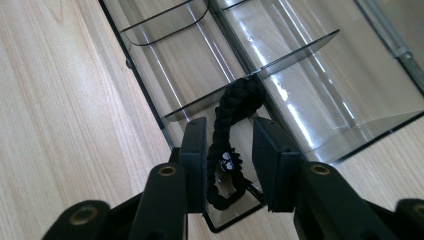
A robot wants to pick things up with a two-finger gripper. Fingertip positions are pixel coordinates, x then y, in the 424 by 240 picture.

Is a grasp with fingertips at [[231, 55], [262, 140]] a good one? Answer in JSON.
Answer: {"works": true}

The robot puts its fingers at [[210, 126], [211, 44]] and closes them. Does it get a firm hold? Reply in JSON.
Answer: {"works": false, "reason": "finger_hits_object"}

